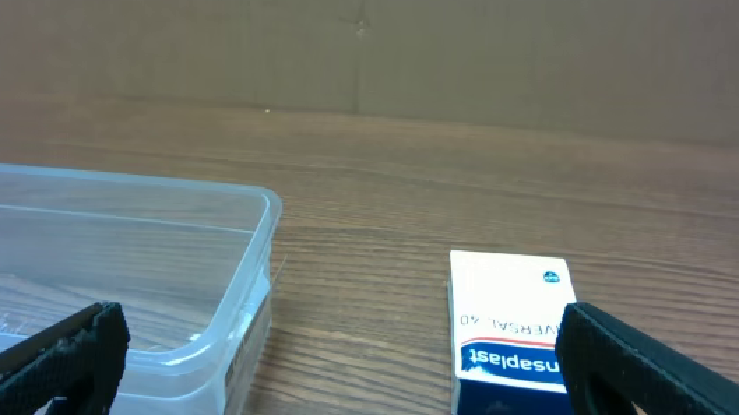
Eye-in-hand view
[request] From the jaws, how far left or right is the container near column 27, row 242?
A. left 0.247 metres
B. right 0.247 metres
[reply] A
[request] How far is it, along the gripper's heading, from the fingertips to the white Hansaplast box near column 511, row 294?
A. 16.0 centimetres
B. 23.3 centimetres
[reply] A
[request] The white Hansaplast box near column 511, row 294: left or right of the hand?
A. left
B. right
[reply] B
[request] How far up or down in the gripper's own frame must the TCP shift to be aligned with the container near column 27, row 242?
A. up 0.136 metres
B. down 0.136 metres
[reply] B
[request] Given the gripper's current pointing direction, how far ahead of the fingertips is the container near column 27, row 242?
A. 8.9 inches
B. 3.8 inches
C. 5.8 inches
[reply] A
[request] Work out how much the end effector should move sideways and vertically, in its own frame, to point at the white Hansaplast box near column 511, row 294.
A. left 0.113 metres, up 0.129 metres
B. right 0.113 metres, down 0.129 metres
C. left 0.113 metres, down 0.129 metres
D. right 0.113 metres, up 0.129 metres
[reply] B
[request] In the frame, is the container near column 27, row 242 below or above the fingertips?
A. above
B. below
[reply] A
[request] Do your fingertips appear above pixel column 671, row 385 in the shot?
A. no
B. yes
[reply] B
